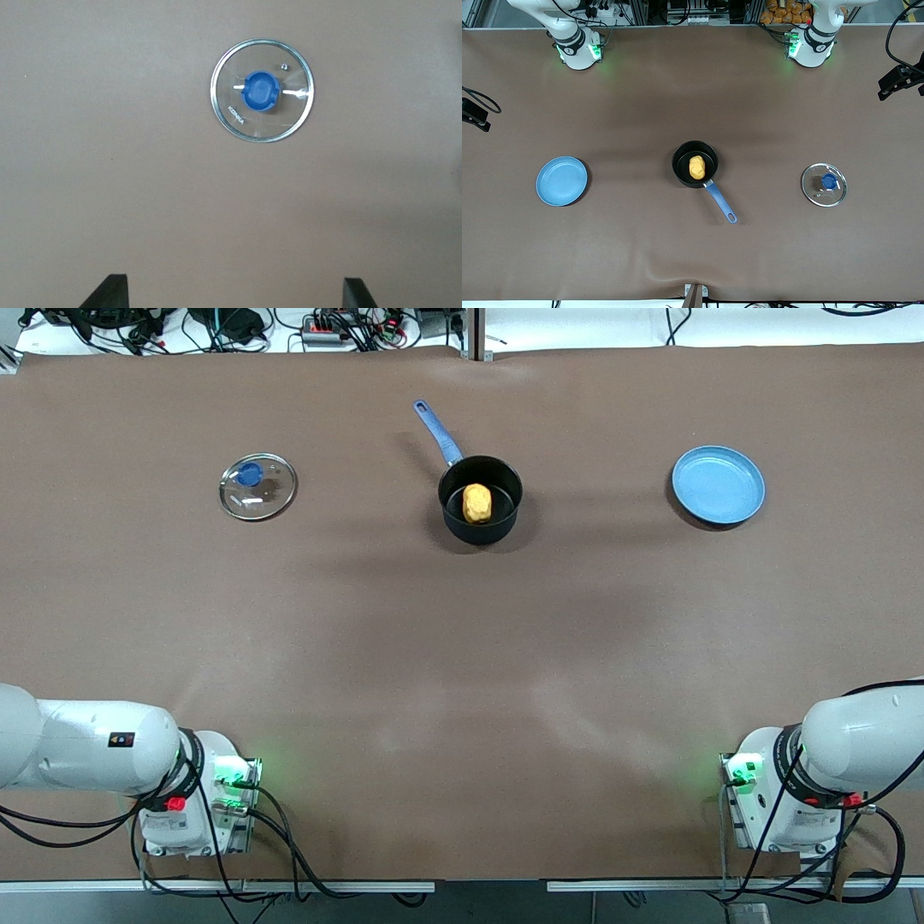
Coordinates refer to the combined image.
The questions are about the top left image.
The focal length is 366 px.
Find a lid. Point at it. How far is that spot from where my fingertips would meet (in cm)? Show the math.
Where the fingertips would meet: at (235, 298), depth ≈ 16.4 cm
Lid: at (263, 93), depth ≈ 55.8 cm
Forward = object depth − fingertip depth = 55.8 − 16.4 = 39.4 cm
Right of the fingertips ≈ 1.7 cm
Down from the fingertips ≈ -16.4 cm
Total distance = √(forward² + right² + down²) = √(39.4² + 1.7² + (-16.4)²) = 42.7 cm
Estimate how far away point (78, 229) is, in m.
0.667
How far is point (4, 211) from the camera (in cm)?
66.7
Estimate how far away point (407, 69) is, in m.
0.600
